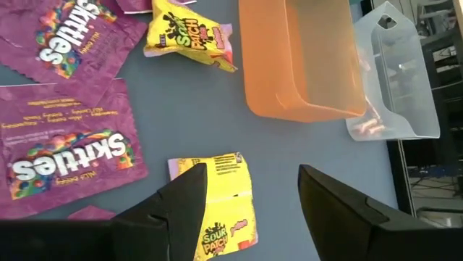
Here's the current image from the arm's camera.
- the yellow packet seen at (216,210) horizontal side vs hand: left
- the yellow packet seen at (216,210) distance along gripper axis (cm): 6
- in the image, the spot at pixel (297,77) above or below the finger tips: above
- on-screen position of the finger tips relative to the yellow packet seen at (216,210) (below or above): above
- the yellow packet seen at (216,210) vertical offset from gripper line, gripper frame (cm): 7 down
